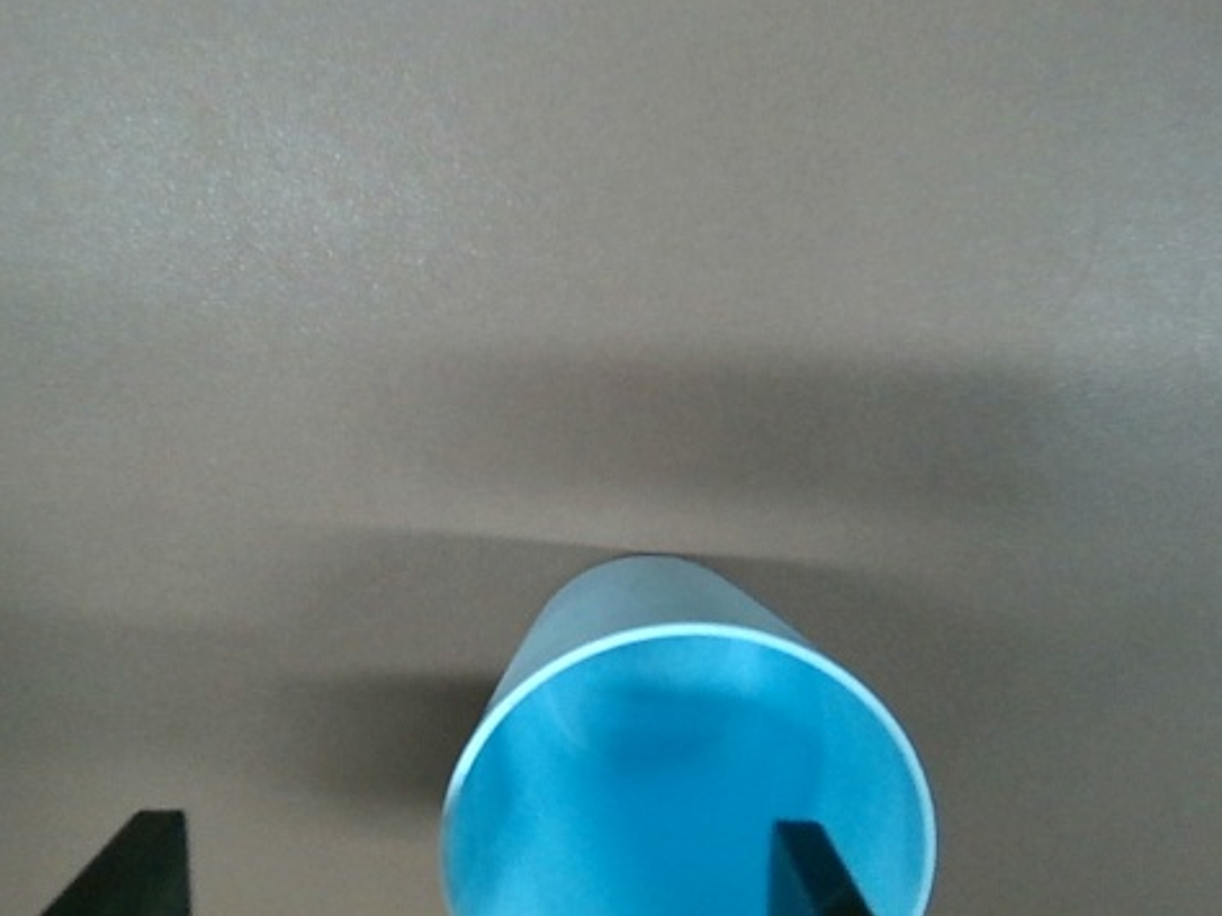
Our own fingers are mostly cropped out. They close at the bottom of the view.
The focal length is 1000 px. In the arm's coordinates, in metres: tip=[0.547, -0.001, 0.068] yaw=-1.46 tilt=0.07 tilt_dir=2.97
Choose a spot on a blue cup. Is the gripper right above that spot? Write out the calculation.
Blue cup: pixel (690, 847)
Going straight down, the gripper lands at: (481, 871)
Gap right in the picture ~ 0.041 m
Gap up in the picture ~ -0.021 m, ignoring height (the point only appears above the landing spot because of the viewpoint)
Picture right, in the arm's axes = (cos(yaw), sin(yaw)) = (cos(-1.46), sin(-1.46)) = (0.111, -0.994)
Picture up, in the arm's axes = (-sin(yaw), cos(yaw)) = (0.994, 0.111)
Move = gap right * picture right + gap up * picture up = 0.041 * (0.111, -0.994) + (-0.021) * (0.994, 0.111) = (-0.016, -0.043) m
New position = tip + move = (0.547, -0.001) + (-0.016, -0.043) = (0.531, -0.044) m
Distance to move = sqrt((-0.016)**2 + (-0.043)**2) = 0.046 m
Lined up (within 0.02 m)? 0.046 >= 0.02, so no
